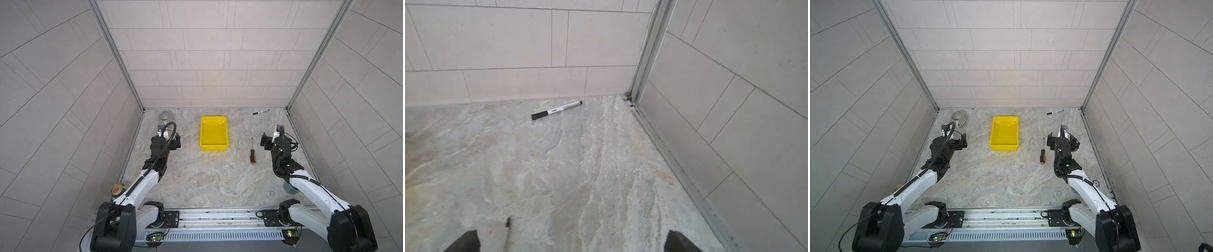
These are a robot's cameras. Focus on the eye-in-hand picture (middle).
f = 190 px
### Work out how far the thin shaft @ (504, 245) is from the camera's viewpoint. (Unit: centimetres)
about 23.5 cm

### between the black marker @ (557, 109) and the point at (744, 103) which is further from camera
the black marker @ (557, 109)

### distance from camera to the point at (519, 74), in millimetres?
about 475 mm

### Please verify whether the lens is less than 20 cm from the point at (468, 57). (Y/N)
N

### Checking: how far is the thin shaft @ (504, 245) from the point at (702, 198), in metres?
about 0.383 m

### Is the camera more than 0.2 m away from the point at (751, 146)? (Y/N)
Y

